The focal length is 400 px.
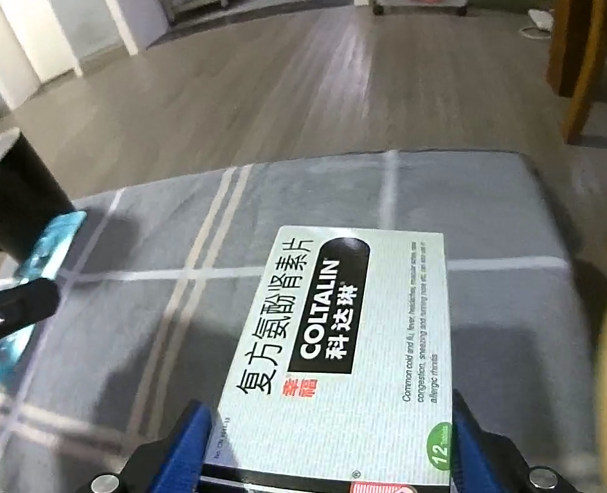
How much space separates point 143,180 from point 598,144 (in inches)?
37.67

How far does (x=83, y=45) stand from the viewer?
1.732m

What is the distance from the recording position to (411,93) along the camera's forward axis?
821 millimetres

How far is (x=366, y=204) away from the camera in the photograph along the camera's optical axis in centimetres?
26.6

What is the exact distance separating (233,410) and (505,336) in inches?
5.70

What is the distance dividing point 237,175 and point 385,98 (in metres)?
0.612

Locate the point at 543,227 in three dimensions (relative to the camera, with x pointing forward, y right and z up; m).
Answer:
(0.219, 0.151, 0.017)

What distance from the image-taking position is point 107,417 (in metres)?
0.203

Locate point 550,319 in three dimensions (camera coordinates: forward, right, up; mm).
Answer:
(179, 131, -35)

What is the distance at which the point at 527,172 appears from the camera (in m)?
0.257

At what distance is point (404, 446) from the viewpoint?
0.090m

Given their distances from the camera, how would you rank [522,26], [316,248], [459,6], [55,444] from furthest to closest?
[459,6]
[522,26]
[55,444]
[316,248]

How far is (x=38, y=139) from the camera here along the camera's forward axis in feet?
4.478

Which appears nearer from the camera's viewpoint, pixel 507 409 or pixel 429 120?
pixel 507 409

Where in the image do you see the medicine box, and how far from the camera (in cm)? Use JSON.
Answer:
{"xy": [344, 367], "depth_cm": 11.2}

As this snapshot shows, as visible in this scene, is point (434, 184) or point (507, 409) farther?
point (434, 184)

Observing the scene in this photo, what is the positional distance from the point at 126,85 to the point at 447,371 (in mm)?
1641

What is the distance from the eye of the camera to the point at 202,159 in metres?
0.812
